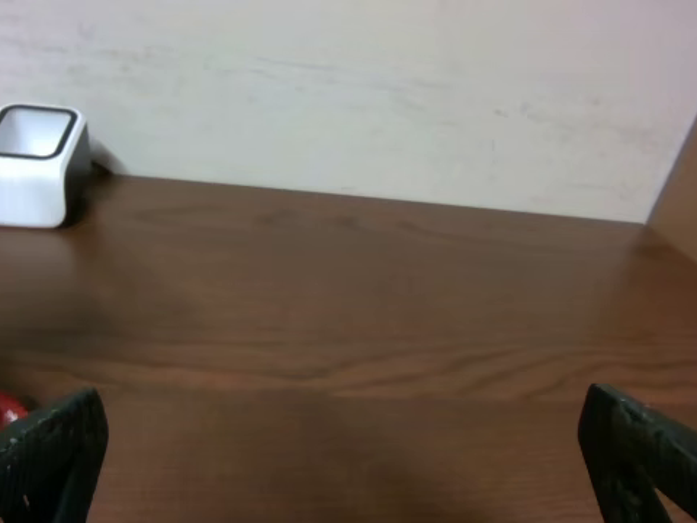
Which has the larger depth value, the spot at <311, 433> or the spot at <205, 270>?
The spot at <205, 270>.

Quick one: depth of the scanner at <22, 166>?
0.414 m.

Please tell me the depth of the spot at <603, 84> as seen from the camera.
0.563 m.

Find the distance between the spot at <537, 464> and the camera.
0.295 m.

